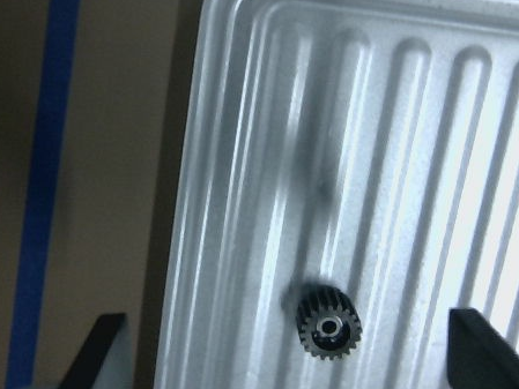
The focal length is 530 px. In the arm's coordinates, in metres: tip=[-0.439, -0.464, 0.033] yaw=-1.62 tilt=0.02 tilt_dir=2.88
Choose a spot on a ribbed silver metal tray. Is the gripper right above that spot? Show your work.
Ribbed silver metal tray: at (221, 6)
Spot straight below the gripper: (280, 291)
Gap right in the picture ≈ -0.019 m
Gap up in the picture ≈ 0.097 m
Picture right, in the arm's axes = (cos(yaw), sin(yaw)) = (cos(-1.62), sin(-1.62)) = (-0.049, -0.999)
Picture up, in the arm's axes = (-sin(yaw), cos(yaw)) = (0.999, -0.049)
Move = gap right * picture right + gap up * picture up = -0.019 * (-0.049, -0.999) + 0.097 * (0.999, -0.049) = (0.098, 0.014) m
Goal = tip + move = (-0.439, -0.464) + (0.098, 0.014) = (-0.341, -0.450) m
Length of the move = sqrt(0.098^2 + 0.014^2) = 0.099 m
Lined up (within 0.02 m)? 0.099 >= 0.02, so no
